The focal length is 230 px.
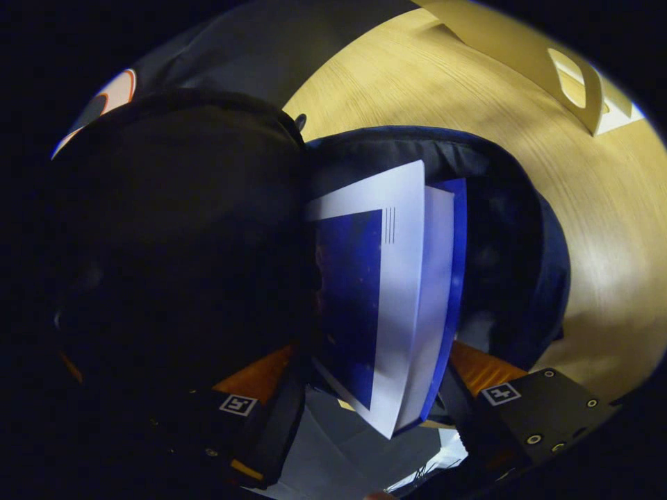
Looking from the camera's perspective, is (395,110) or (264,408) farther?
(395,110)

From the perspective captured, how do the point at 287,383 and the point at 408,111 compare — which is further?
the point at 408,111

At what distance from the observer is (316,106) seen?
1.171 ft

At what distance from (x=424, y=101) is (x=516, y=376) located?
29.9 centimetres

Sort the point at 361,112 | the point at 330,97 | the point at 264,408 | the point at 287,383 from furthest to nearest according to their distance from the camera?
1. the point at 330,97
2. the point at 361,112
3. the point at 287,383
4. the point at 264,408

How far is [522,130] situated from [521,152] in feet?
0.09

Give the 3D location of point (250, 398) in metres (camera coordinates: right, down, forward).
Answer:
(-0.034, 0.063, 0.063)

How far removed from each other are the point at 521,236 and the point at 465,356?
10.7cm

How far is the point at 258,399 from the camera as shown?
6.5 cm

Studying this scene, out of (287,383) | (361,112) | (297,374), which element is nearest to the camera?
(287,383)

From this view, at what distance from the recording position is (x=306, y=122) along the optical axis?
0.38 metres

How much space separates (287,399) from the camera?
78mm

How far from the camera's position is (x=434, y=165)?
15.6 cm

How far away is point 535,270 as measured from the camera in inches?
4.48

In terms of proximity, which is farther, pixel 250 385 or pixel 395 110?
pixel 395 110

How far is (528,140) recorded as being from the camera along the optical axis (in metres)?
0.12

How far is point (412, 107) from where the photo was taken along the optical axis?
208 mm

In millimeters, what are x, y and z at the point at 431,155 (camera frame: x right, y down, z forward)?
(77, -87, 154)

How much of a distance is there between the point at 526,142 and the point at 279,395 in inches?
10.55

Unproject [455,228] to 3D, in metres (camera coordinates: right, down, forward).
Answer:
(0.047, -0.010, 0.077)

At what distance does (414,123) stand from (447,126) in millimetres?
44

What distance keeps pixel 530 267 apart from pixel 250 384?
19.4cm

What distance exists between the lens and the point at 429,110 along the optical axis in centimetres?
19.2
